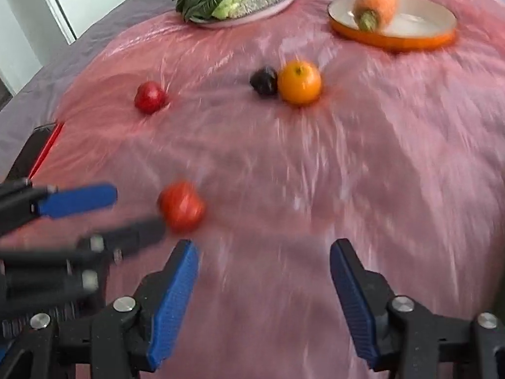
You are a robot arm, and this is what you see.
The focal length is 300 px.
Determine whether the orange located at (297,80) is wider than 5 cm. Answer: no
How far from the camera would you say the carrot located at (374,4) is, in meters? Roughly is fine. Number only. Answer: 0.29
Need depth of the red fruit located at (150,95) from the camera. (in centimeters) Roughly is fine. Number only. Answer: 29
